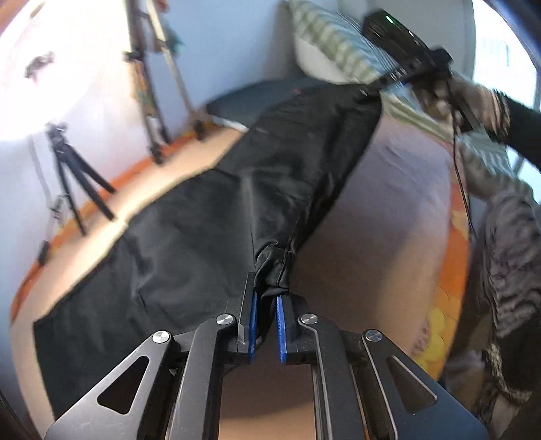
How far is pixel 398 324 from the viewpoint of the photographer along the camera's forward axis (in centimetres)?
15.3

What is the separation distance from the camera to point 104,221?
29.6 cm

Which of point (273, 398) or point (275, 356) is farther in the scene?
point (275, 356)

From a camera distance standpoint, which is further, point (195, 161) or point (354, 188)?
point (195, 161)

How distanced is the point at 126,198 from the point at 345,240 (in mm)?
377

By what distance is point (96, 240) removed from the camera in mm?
268

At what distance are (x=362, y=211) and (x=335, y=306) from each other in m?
0.13

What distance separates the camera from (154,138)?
0.35 metres

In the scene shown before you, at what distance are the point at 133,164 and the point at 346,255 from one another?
0.49m

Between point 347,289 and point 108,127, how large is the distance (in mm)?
523

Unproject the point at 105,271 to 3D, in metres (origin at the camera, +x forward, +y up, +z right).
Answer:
(0.208, -0.060, -0.215)

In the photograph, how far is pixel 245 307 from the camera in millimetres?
88

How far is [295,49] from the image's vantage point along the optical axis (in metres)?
0.57

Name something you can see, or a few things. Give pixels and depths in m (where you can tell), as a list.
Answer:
- black pants (209, 217)
- bed (389, 217): 0.239 m
- striped pillow (338, 51)

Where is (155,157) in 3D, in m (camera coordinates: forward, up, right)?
(0.363, 0.137, -0.229)

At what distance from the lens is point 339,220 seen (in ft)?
0.81

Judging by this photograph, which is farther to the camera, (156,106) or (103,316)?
(156,106)

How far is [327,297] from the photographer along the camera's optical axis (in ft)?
0.61
